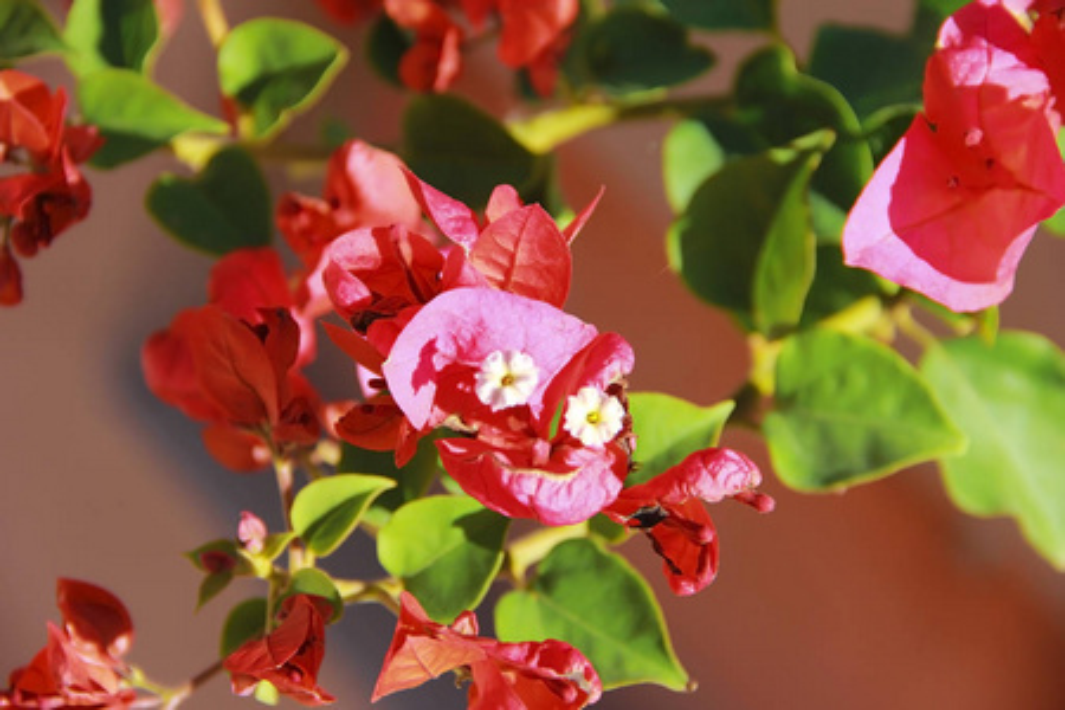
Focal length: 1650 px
Question: narrower than 40 mm, the red flower at 517,401?
Answer: no

Question: Before the grasp: does the dark green leaf at 751,237 fit within a 20 mm grip aperture?
Answer: no

Question: Determine whether the green leaf at 850,412 is narrower than 90 mm.
Answer: yes

Question: How wide is the tiny white blossom at 592,417, so I know how far to open the claw?
Answer: 12 mm

Question: Ranking the dark green leaf at 751,237 and the tiny white blossom at 592,417 by distance from the camera, which comes out farther?
Answer: the dark green leaf

